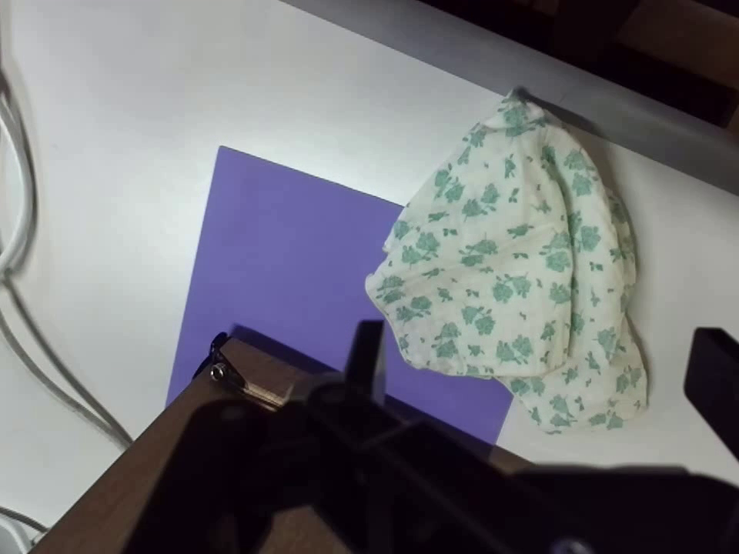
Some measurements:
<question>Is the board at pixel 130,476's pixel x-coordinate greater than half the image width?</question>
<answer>no</answer>
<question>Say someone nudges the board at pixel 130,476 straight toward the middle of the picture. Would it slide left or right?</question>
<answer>right</answer>
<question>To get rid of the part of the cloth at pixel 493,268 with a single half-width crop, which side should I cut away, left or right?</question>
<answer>right</answer>
